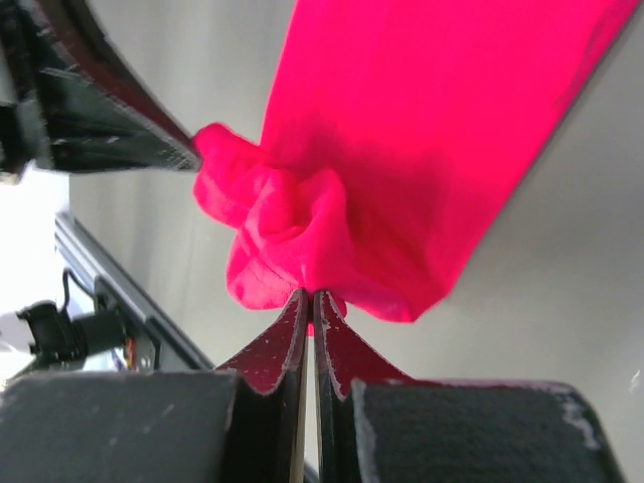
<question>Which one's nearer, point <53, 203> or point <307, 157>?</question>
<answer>Point <307, 157>.</answer>
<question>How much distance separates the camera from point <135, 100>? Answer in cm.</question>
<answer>20.4 cm.</answer>
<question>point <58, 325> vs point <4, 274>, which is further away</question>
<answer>Point <4, 274>.</answer>
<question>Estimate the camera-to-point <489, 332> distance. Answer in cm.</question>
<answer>23.9 cm.</answer>
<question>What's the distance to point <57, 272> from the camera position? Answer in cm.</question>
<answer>81.0 cm.</answer>
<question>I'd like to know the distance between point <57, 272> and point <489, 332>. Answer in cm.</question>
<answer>86.5 cm.</answer>
